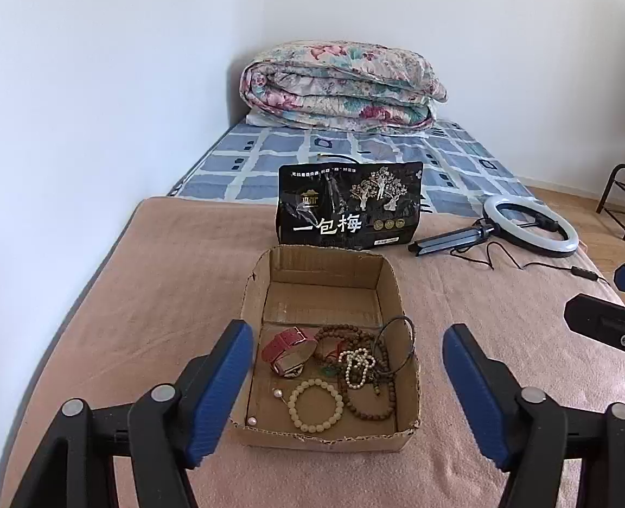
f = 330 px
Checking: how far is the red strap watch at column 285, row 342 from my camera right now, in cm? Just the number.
33
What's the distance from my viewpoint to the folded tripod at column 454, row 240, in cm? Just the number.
56
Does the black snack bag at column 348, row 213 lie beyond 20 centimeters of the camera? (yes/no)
Yes
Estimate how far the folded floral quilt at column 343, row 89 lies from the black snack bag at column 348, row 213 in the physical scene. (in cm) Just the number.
75
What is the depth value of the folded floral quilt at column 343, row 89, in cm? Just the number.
107
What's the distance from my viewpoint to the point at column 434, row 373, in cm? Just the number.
36
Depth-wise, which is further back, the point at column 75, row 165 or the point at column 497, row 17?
point at column 497, row 17
